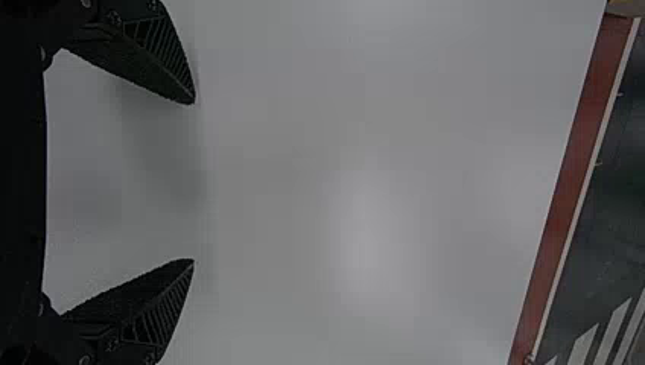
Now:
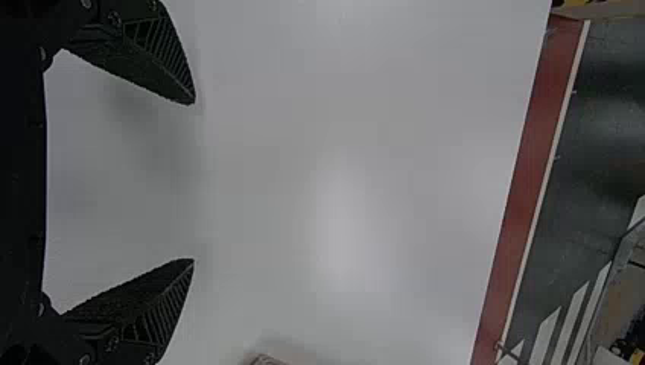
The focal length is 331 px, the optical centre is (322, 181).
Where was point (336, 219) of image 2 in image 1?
[373, 217]
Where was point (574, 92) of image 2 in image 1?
[619, 94]
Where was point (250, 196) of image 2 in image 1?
[287, 189]
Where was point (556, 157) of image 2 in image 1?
[597, 163]
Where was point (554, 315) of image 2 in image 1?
[591, 331]
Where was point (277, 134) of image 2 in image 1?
[316, 126]
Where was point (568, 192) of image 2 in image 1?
[609, 201]
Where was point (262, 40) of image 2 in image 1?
[305, 27]
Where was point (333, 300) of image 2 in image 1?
[366, 301]
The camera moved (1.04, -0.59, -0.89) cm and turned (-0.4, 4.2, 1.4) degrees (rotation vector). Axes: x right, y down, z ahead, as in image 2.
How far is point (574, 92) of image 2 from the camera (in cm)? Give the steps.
Match in image 1: (619, 94)
Lens distortion: small
Corrected for the turn = (619, 94) rotated by (0.4, -4.2, -1.4) degrees = (576, 90)
Parallax in x = 576 - 574 = 2 px, too small to triangulate
Depth by eye: about 252.1 cm
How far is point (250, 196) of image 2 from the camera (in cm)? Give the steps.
Match in image 1: (287, 189)
Lens distortion: small
Corrected for the turn = (287, 189) rotated by (0.4, -4.2, -1.4) degrees = (262, 188)
Parallax in x = 262 - 250 = 12 px
Pixels from centre = 262 - 322 = -60 px
Depth = (focal length * move right - pixels from centre * move ahead) / parallax = (331 * 1.04 - (-60) * (-0.89)) / 12 = (344.24 - 53.4) / 12 = 290.84 / 12 = 24.2 cm
